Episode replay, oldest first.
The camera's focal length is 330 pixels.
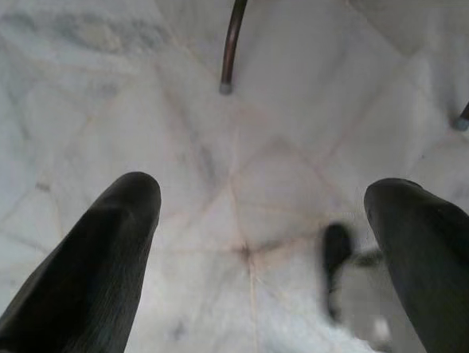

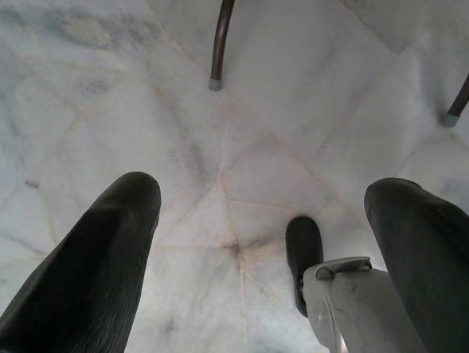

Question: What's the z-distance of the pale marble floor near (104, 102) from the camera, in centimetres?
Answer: 66.7 centimeters

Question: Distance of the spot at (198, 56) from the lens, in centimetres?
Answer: 65.1 centimeters

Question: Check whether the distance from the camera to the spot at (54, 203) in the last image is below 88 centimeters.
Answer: yes

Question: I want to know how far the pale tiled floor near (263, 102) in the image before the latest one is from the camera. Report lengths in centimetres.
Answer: 63.9 centimeters

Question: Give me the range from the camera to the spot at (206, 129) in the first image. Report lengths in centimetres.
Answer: 64.9 centimeters

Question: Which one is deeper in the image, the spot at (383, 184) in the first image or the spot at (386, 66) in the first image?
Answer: the spot at (386, 66) in the first image

